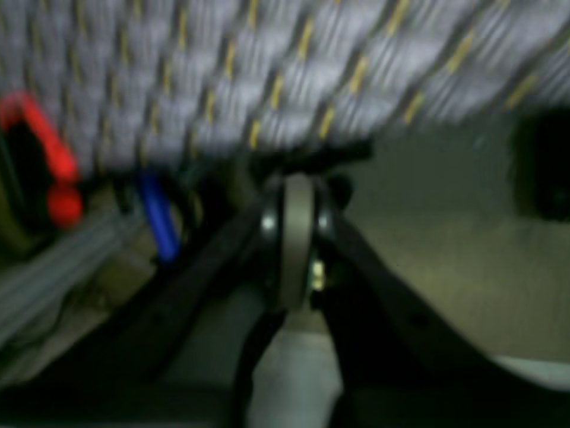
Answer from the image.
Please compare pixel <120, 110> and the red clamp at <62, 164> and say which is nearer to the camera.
pixel <120, 110>
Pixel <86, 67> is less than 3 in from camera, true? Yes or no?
no
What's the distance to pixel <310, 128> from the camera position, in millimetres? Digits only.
155
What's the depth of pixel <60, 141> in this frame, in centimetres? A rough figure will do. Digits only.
21
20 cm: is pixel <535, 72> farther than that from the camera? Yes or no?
no
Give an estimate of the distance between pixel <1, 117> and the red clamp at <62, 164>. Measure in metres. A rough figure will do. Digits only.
0.04
